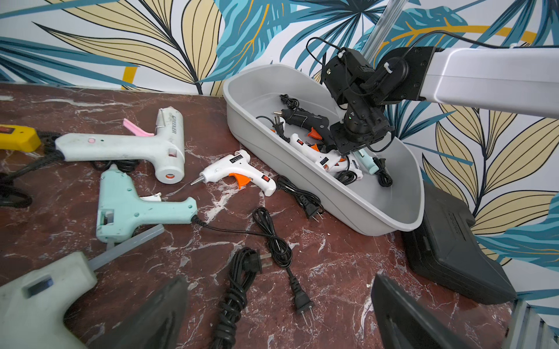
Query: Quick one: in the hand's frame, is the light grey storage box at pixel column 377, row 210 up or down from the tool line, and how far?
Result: Down 10.9 centimeters.
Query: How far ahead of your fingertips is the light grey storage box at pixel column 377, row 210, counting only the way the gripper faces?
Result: Approx. 20.1 centimeters.
